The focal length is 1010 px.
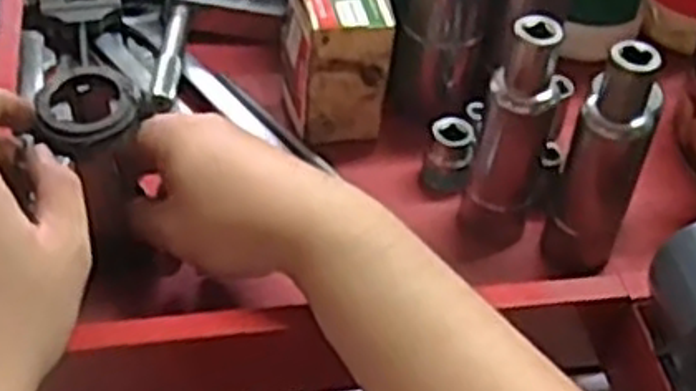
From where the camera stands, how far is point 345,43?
0.586 meters

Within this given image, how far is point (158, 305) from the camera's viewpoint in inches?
21.26

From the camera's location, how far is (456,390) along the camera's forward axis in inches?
15.90

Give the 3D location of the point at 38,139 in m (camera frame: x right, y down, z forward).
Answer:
(-0.145, -0.026, 0.473)

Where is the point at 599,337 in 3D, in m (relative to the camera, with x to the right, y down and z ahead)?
(0.132, 0.075, 0.531)

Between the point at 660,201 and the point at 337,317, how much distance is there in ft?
0.910

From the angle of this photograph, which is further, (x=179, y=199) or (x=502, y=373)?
(x=179, y=199)

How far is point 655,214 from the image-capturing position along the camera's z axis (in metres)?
0.619

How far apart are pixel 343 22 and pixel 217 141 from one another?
141 mm

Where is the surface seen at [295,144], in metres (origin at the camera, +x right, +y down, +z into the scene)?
(-0.033, -0.032, 0.632)

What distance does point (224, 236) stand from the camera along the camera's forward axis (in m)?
0.465

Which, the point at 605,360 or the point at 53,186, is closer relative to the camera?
the point at 53,186

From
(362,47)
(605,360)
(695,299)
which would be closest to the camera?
(695,299)

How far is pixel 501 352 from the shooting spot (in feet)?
1.365

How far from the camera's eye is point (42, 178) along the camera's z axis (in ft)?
1.485

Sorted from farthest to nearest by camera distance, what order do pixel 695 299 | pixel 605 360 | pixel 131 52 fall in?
pixel 131 52
pixel 605 360
pixel 695 299

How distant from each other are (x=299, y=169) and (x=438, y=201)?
0.160 meters

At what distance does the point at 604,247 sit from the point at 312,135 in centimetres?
19.1

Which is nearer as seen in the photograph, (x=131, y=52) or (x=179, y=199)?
(x=179, y=199)

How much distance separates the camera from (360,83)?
0.610 metres

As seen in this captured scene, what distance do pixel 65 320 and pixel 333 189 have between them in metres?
0.132

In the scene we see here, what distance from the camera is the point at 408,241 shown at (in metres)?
0.451

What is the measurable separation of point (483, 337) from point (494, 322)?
11mm
